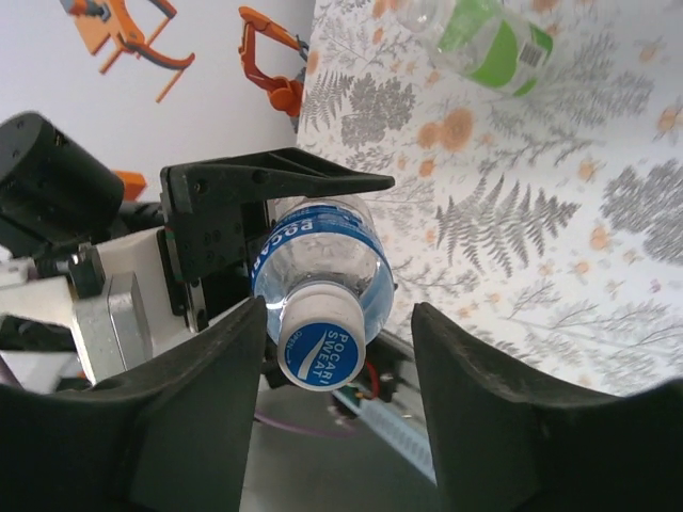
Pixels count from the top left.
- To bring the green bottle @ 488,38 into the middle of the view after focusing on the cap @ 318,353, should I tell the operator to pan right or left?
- Right
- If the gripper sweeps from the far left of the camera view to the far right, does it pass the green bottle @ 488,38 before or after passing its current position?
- After
